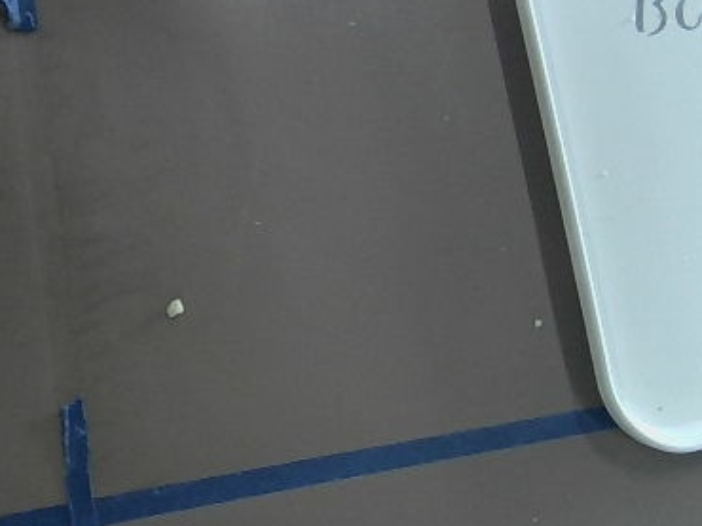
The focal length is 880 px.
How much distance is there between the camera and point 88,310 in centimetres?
31.0

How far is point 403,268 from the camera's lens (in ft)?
1.146

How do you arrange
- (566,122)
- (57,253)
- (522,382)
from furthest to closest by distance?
(566,122) > (522,382) > (57,253)

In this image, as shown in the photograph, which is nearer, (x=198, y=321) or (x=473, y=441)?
(x=198, y=321)

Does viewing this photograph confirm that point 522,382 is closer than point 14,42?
No

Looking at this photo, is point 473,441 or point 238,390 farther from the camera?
point 473,441

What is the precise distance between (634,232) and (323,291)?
0.141 m

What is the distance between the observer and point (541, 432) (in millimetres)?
354

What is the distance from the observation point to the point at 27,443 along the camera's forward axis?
295 mm

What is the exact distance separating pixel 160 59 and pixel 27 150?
0.061m

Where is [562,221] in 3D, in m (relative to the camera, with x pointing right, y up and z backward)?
(0.088, 0.017, -0.375)

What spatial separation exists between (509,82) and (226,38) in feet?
0.395

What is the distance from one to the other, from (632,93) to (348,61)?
0.130 m

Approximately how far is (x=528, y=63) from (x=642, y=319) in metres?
0.119

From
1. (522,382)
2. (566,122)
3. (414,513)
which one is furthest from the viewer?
(566,122)

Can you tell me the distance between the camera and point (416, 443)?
0.337 metres

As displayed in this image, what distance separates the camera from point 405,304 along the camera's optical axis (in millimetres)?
347

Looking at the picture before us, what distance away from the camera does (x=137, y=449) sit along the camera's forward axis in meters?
0.306

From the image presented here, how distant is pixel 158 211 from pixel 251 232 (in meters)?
0.035

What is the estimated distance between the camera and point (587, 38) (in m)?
0.394

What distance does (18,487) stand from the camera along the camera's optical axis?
292 millimetres

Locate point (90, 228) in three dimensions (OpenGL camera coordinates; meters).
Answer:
(-0.094, 0.012, -0.315)

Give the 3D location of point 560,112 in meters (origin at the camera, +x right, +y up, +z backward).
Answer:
(0.089, 0.064, -0.383)
